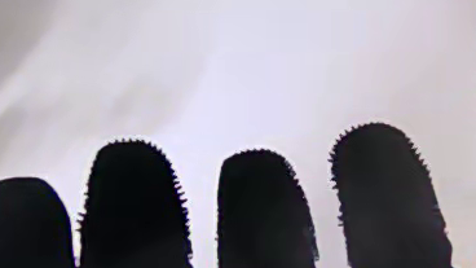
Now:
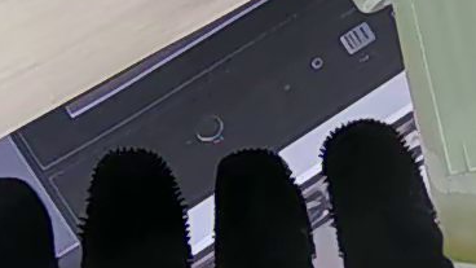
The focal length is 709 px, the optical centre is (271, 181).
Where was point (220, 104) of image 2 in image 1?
out of view
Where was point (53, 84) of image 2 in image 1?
out of view
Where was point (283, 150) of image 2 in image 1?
out of view
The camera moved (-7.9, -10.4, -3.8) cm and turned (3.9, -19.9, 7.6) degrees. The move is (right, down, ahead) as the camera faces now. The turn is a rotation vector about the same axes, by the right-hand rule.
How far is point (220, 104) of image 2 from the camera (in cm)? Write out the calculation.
Match in image 1: out of view, so can't triangulate
Depth by eye ≈ 51.9 cm
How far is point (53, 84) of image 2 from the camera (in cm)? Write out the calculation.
Match in image 1: out of view, so can't triangulate
Depth by eye ≈ 42.4 cm
